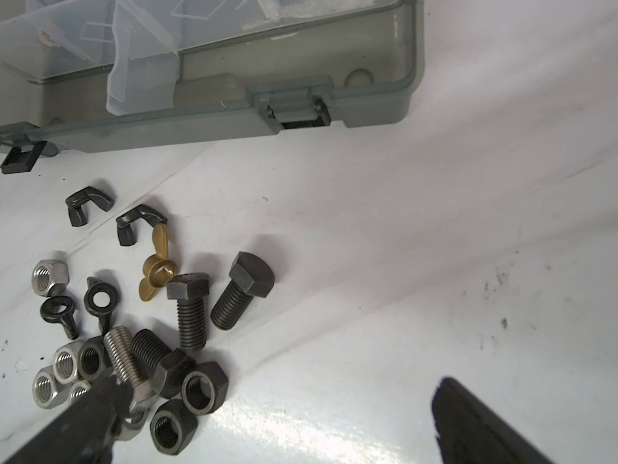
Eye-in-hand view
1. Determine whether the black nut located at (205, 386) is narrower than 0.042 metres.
Yes.
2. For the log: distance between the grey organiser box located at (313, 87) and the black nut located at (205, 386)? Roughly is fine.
0.17 metres.
